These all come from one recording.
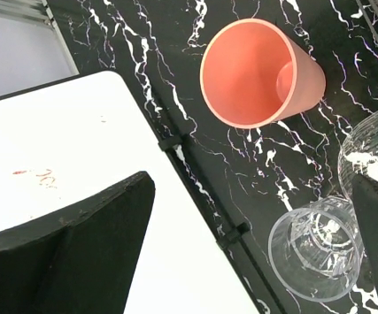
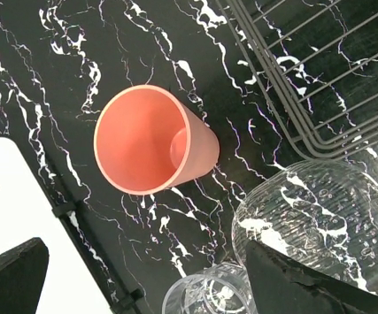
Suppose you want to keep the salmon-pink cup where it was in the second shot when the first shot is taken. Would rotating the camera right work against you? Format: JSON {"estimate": "no"}
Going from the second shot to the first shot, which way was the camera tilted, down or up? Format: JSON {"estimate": "down"}
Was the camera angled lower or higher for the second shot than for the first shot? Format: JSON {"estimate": "higher"}
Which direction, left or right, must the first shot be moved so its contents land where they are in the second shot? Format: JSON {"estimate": "left"}
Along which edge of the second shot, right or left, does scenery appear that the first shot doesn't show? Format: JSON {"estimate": "right"}
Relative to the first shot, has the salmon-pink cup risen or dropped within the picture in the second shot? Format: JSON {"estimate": "dropped"}
